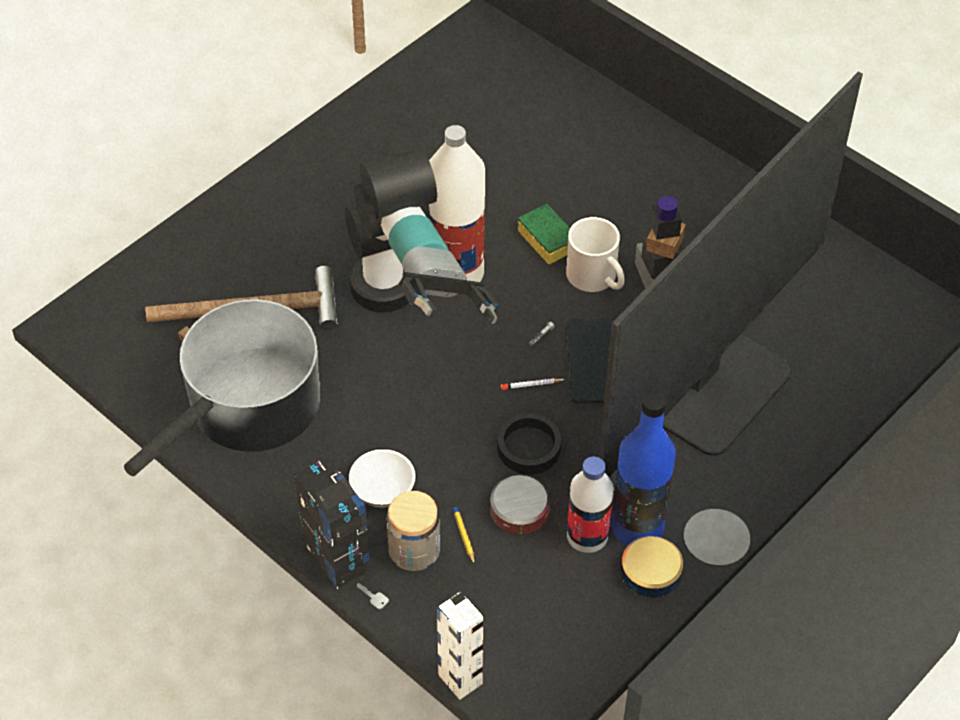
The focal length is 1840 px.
Q1. Determine the distance from the surface at (275,347) to the can at (519,504).
A1. 48 cm

Q2. Need depth of the surface at (141,451) from the camera.
A2. 256 cm

Q3. please estimate depth for the bottle at (460,201)
A3. 275 cm

